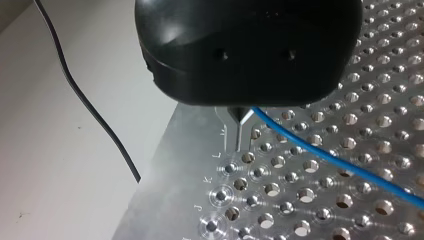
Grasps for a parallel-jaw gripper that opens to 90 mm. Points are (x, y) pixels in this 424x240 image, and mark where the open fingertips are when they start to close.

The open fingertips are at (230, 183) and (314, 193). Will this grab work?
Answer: No

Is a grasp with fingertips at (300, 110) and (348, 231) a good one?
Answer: No

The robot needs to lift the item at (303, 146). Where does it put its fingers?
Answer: [[262, 143], [397, 173]]

